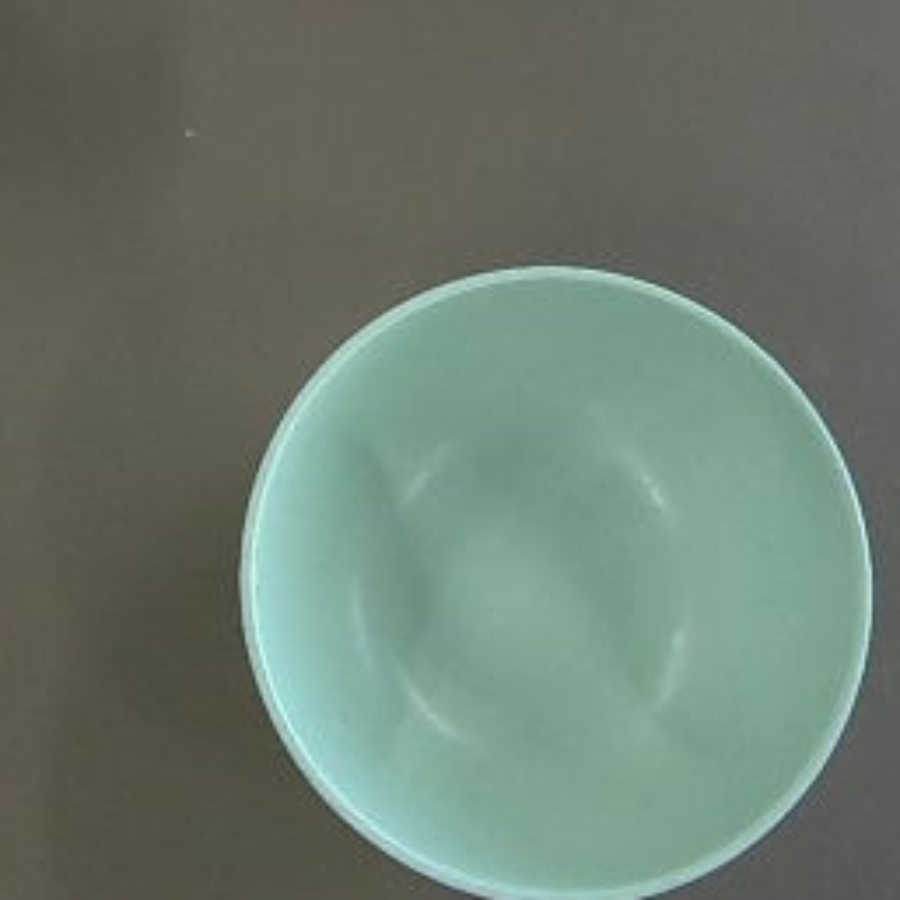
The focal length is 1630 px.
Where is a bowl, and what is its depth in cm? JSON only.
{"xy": [555, 551], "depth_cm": 39.7}
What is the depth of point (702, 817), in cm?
34.8
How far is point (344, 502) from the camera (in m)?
0.378
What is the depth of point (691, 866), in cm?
33.0
